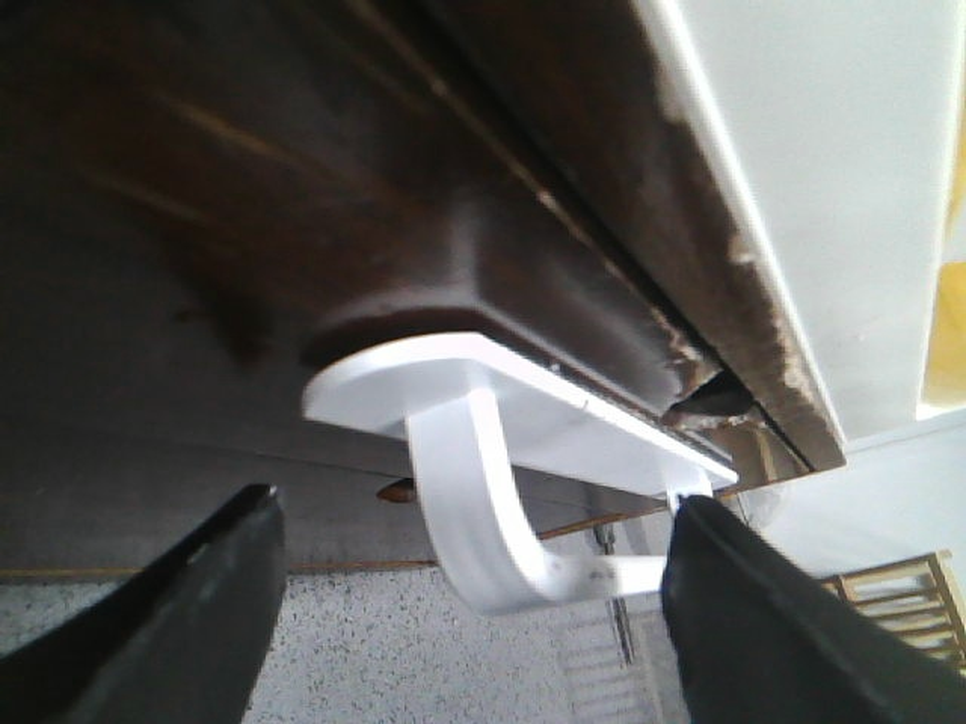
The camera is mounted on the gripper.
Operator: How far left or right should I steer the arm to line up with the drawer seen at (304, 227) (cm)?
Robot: left 1.7
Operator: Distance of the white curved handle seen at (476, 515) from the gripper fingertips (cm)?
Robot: 1.0
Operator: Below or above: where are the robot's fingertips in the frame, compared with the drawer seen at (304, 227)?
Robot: below
